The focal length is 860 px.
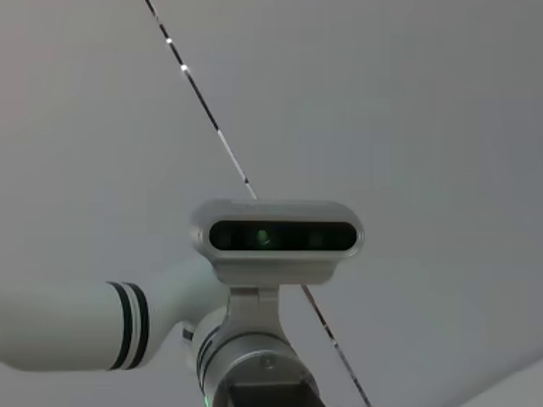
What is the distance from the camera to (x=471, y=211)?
2.947 feet

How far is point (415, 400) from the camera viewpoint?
35.27 inches

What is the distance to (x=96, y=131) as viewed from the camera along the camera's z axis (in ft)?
2.850

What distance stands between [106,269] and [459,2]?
17.77 inches

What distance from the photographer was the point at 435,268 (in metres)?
0.897

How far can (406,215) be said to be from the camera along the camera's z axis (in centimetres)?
89.6

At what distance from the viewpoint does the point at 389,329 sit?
2.939 feet

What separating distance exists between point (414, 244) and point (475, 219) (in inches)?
2.74

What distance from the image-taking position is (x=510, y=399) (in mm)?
824

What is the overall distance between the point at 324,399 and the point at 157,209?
262mm

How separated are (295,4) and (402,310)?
1.094 ft

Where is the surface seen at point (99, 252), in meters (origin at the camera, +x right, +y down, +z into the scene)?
(-0.171, 0.049, 0.868)

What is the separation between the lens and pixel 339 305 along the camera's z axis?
0.894 m

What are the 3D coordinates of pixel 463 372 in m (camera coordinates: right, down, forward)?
(0.204, 0.179, 0.897)

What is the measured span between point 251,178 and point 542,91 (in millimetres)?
316

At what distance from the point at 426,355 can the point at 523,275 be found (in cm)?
13.3

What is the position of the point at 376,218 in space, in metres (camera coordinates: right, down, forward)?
(0.110, 0.015, 0.895)

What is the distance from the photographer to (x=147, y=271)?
0.870 meters
